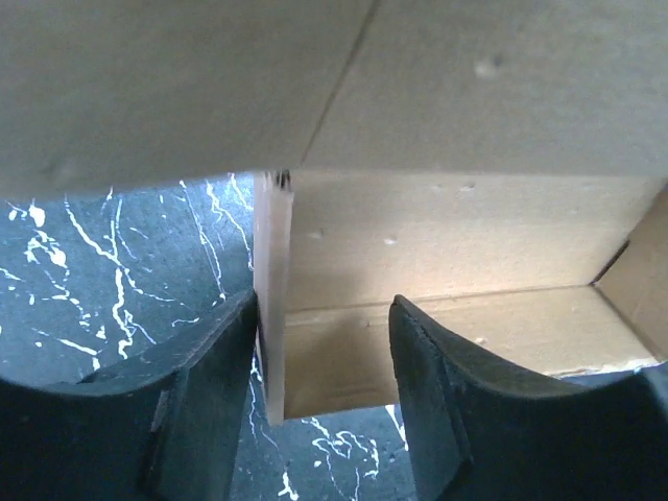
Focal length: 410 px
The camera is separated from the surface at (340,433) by two hundred fourteen millimetres.
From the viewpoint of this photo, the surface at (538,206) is one hundred seventy-two millimetres away.
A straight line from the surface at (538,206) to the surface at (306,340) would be one hundred twelve millimetres long.
